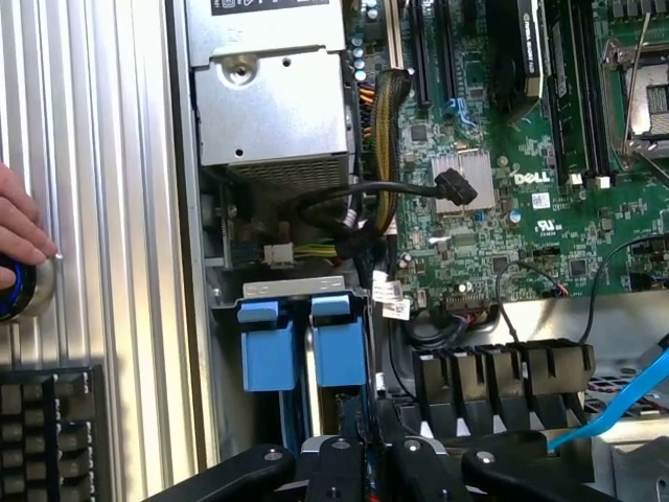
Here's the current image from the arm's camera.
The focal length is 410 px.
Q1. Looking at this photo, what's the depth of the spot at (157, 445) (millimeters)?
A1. 340 mm

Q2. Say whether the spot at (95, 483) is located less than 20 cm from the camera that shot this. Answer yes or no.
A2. No

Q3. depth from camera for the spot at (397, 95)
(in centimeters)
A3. 24.1 cm

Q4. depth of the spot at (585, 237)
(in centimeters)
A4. 31.2 cm

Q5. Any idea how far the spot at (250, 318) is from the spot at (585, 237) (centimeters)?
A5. 26.9 cm

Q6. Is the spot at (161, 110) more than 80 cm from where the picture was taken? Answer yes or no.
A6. No

